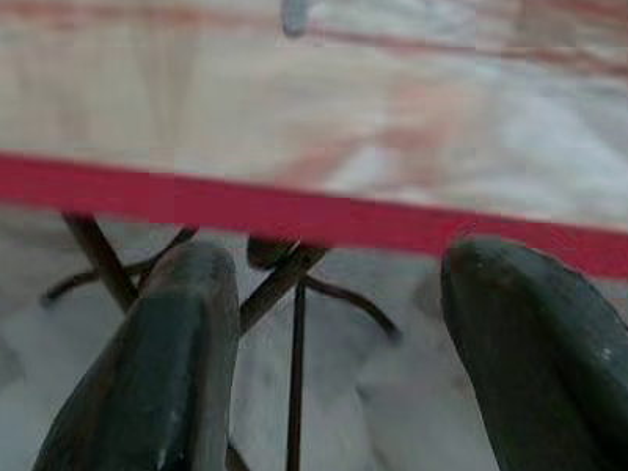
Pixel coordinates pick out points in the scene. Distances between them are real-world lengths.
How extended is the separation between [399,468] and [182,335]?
36.61 inches

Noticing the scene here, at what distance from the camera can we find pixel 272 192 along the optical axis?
0.191 metres

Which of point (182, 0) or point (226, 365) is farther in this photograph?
point (182, 0)

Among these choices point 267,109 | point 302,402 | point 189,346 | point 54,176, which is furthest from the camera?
point 302,402

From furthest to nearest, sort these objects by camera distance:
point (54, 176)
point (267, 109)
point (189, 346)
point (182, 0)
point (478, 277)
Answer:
point (182, 0) → point (267, 109) → point (54, 176) → point (478, 277) → point (189, 346)

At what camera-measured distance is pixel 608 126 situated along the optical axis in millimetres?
261

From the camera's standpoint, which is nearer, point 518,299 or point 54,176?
point 518,299

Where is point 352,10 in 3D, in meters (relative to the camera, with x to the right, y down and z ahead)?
(0.019, -0.117, 0.326)

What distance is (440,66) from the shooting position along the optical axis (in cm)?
28.5

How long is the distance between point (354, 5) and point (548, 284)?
0.286 m

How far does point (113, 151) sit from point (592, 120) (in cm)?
19.2

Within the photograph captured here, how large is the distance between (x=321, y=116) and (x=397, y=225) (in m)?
0.055

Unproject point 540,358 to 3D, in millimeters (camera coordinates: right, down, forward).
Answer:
(25, 14, 73)

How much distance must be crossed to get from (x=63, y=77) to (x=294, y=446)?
785mm

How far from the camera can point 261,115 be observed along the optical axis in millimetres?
223

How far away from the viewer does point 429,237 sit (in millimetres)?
201

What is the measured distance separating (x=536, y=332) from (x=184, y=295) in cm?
4.1

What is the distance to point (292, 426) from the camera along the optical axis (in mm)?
949

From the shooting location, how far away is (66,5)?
0.277m

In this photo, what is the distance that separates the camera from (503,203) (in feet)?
0.667

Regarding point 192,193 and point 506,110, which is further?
point 506,110

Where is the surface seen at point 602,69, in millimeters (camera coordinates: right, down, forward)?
(140, -81, 313)

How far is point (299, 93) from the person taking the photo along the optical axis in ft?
0.792
